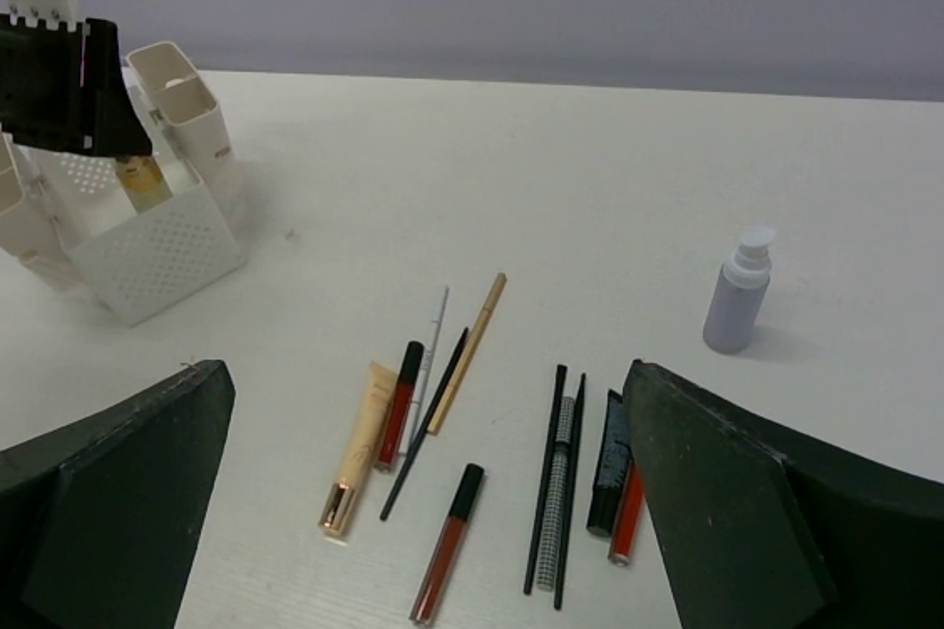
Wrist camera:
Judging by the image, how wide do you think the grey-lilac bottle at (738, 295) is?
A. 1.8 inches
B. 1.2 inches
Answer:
B.
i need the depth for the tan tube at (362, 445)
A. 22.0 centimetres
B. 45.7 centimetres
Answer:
B.
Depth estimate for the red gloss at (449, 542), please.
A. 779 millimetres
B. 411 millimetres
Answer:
B.
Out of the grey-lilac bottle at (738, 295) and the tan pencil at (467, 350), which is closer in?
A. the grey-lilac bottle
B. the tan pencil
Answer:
A.
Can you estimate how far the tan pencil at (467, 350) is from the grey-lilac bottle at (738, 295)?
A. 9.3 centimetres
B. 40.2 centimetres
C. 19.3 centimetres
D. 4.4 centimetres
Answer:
C.
